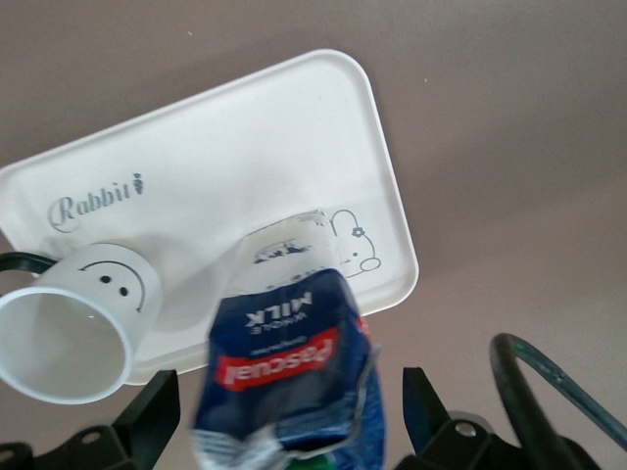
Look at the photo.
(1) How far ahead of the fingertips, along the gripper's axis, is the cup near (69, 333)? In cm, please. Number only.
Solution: 12.0
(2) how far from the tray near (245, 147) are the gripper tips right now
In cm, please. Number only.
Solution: 18.3
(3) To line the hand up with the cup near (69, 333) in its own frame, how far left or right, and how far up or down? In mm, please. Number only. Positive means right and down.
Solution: [-175, 27]
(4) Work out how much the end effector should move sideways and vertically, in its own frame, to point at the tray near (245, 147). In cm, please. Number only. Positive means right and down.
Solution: [-4.1, -11.2]
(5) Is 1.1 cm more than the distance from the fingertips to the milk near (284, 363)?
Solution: Nope
